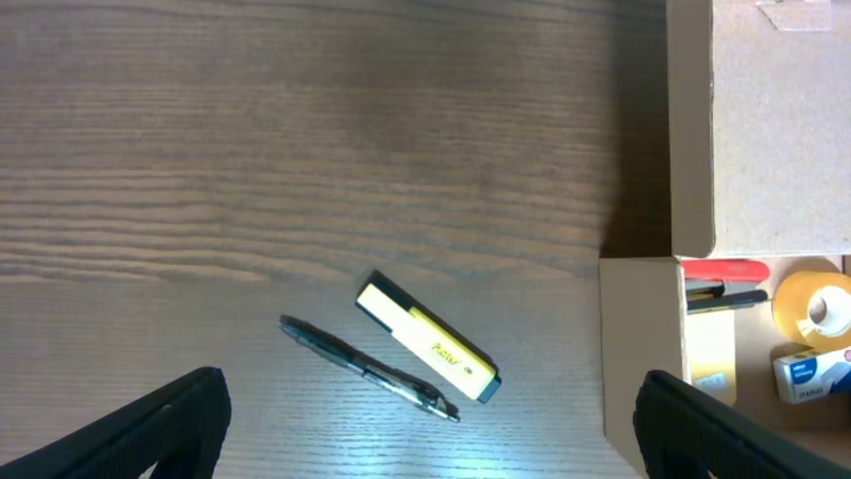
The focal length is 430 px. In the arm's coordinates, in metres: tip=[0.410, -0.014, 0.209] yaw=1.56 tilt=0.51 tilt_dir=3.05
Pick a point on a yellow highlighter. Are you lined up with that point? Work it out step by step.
Yellow highlighter: pixel (386, 301)
Where the gripper would land: (413, 304)
Gap right in the image ≈ -0.019 m
Gap up in the image ≈ 0.003 m
Image right, in the arm's axes = (cos(yaw), sin(yaw)) = (cos(1.56), sin(1.56)) = (0.011, 1.000)
Image up, in the arm's axes = (-sin(yaw), cos(yaw)) = (-1.000, 0.011)
Move = gap right · image right + gap up · image up = -0.019 · (0.011, 1.000) + 0.003 · (-1.000, 0.011) = (-0.003, -0.019) m
Target = tip + move = (0.410, -0.014) + (-0.003, -0.019) = (0.407, -0.033) m
Distance to move = √((-0.003)² + (-0.019)²) = 0.019 m
Lined up (within 0.02 m)? 0.019 < 0.02, so yes
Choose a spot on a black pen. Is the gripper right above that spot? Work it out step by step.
Black pen: pixel (391, 379)
Where the gripper would land: (413, 304)
Gap right in the image ≈ -0.014 m
Gap up in the image ≈ -0.053 m
Image right, in the arm's axes = (cos(yaw), sin(yaw)) = (cos(1.56), sin(1.56)) = (0.011, 1.000)
Image up, in the arm's axes = (-sin(yaw), cos(yaw)) = (-1.000, 0.011)
Move = gap right · image right + gap up · image up = -0.014 · (0.011, 1.000) + (-0.053) · (-1.000, 0.011) = (0.053, -0.015) m
Target = tip + move = (0.410, -0.014) + (0.053, -0.015) = (0.463, -0.029) m
Distance to move = √(0.053² + (-0.015)²) = 0.055 m
Lined up (within 0.02 m)? 0.055 ≥ 0.02, so no
